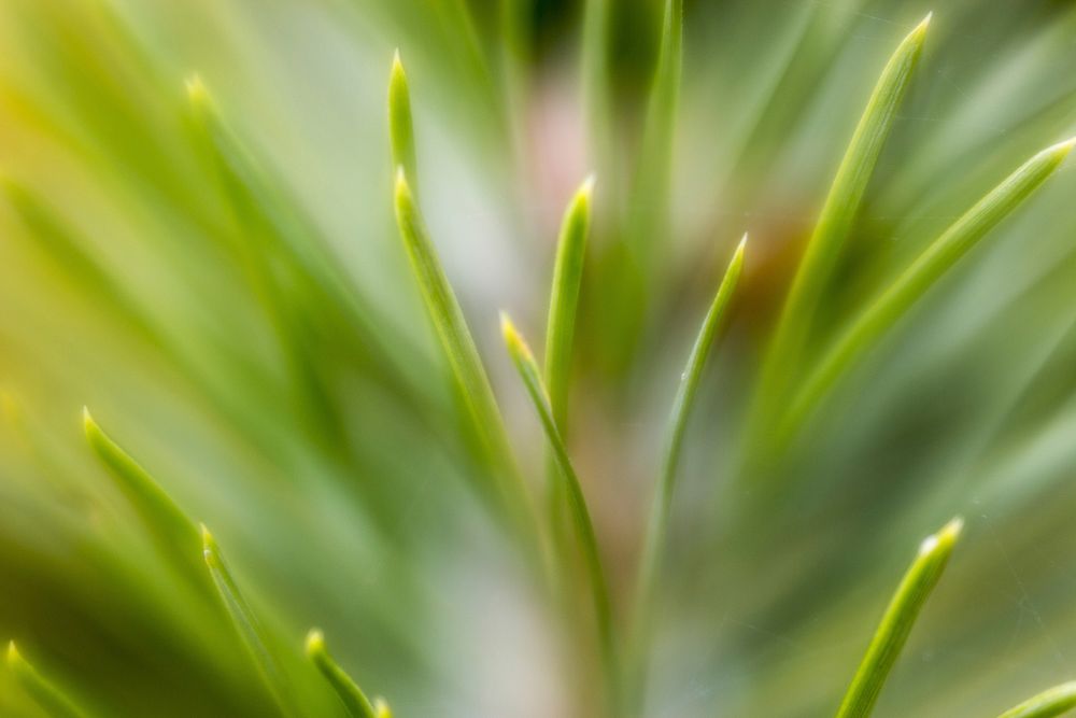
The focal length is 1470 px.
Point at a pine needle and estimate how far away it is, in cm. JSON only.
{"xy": [673, 451], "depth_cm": 8.4}
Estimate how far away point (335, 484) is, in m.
0.099
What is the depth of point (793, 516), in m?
0.101
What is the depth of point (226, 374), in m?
0.099
